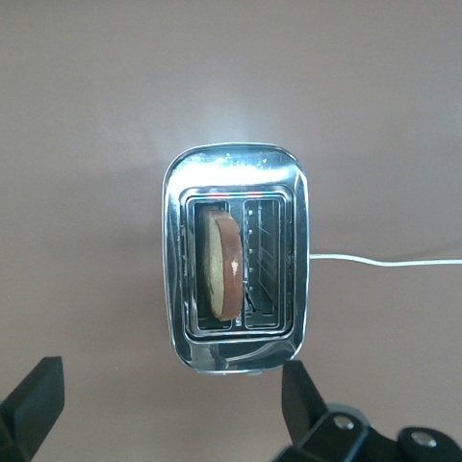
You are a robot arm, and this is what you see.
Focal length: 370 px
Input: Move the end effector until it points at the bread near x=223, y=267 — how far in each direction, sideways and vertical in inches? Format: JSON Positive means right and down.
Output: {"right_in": 1.3, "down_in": -0.3}
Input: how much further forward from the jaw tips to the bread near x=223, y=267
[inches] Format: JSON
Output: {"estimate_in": 7.0}
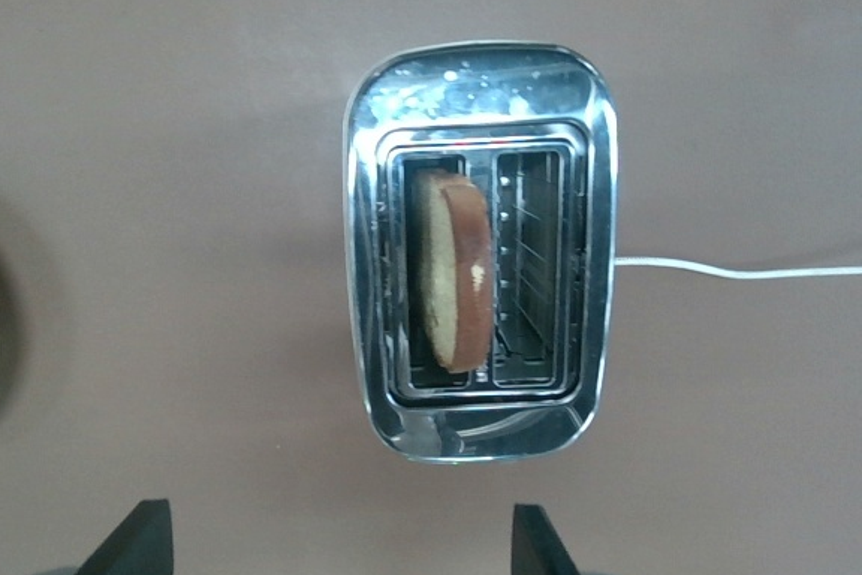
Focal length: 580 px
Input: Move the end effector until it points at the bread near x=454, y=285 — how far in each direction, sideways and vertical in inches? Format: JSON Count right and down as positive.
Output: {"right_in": 1.8, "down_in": -2.2}
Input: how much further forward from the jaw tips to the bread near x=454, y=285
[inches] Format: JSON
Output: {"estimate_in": 5.2}
